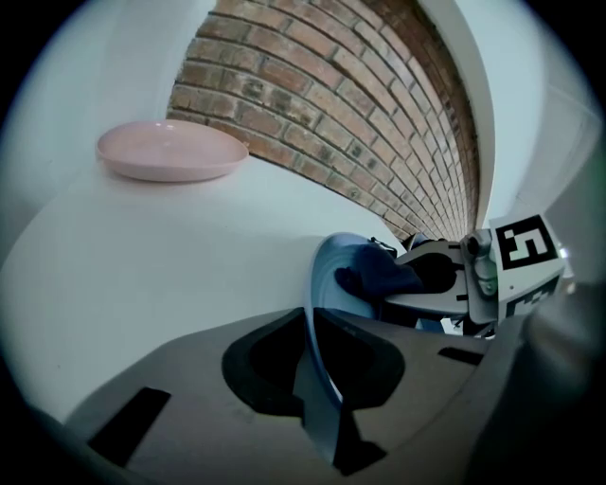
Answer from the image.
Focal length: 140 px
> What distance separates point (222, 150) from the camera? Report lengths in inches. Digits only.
9.5
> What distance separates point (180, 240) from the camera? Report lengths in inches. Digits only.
3.9
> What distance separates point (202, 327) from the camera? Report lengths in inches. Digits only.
2.9
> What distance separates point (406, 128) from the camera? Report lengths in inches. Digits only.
13.6
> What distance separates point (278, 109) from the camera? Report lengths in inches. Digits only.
10.3
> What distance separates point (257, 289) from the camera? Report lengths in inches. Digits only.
4.4
